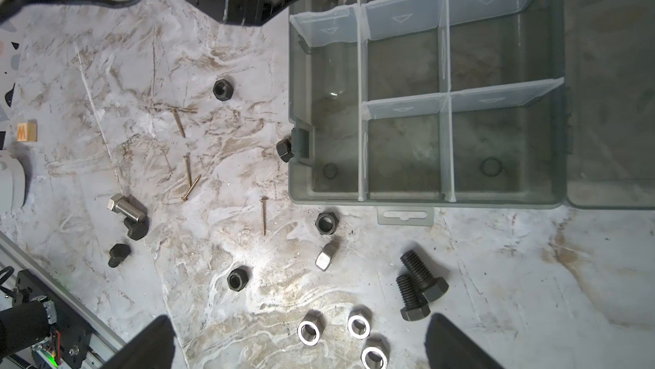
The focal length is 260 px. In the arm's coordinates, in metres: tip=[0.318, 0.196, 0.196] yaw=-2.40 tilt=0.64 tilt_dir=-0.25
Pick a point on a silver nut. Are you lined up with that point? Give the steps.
Silver nut: pixel (374, 356)
Where the gripper would land if lowered vertically: (365, 244)
Offset right in the picture ≈ 0.006 m
Offset up in the picture ≈ -0.102 m
Picture right, in the arm's axes = (cos(yaw), sin(yaw)) = (cos(-2.40), sin(-2.40)) = (-0.737, -0.675)
Picture up, in the arm's axes = (-sin(yaw), cos(yaw)) = (0.675, -0.737)
Move = offset right * picture right + offset up * picture up = 0.006 * (-0.737, -0.675) + (-0.102) * (0.675, -0.737) = (-0.073, 0.071) m
Target = tip + move = (0.318, 0.196) + (-0.073, 0.071) = (0.245, 0.267) m
Distance to move = sqrt((-0.073)^2 + 0.071^2) = 0.102 m
Lined up (within 0.02 m)? 0.102 >= 0.02, so no
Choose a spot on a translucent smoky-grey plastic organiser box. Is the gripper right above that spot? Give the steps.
Translucent smoky-grey plastic organiser box: pixel (428, 120)
Where the gripper would land if lowered vertically: (365, 244)
Offset right in the picture ≈ 0.059 m
Offset up in the picture ≈ 0.110 m
Picture right, in the arm's axes = (cos(yaw), sin(yaw)) = (cos(-2.40), sin(-2.40)) = (-0.737, -0.675)
Picture up, in the arm's axes = (-sin(yaw), cos(yaw)) = (0.675, -0.737)
Move = offset right * picture right + offset up * picture up = 0.059 * (-0.737, -0.675) + 0.110 * (0.675, -0.737) = (0.031, -0.121) m
Target = tip + move = (0.318, 0.196) + (0.031, -0.121) = (0.349, 0.075) m
Distance to move = sqrt(0.031^2 + (-0.121)^2) = 0.125 m
Lined up (within 0.02 m)? 0.125 >= 0.02, so no
